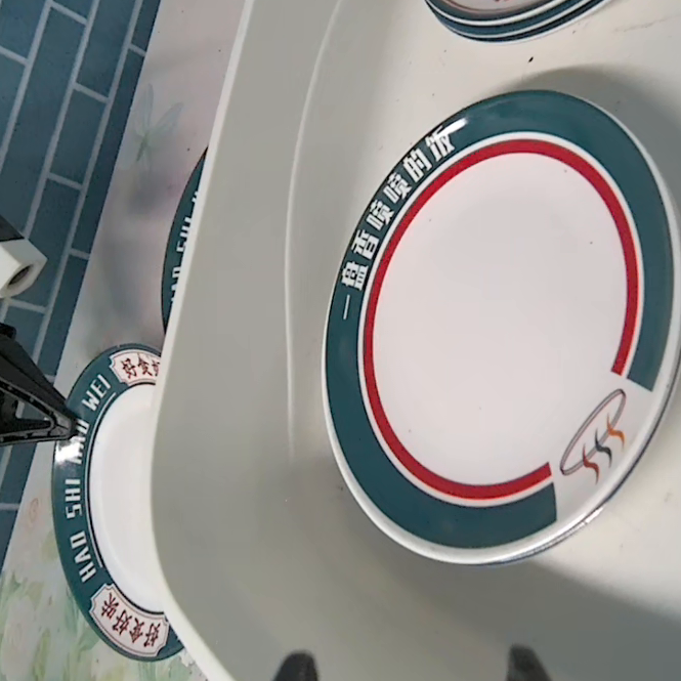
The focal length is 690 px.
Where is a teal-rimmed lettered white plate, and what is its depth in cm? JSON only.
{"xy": [507, 314], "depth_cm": 28.4}
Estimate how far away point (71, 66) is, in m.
0.71
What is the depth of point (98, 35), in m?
0.73
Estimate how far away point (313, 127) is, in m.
0.37
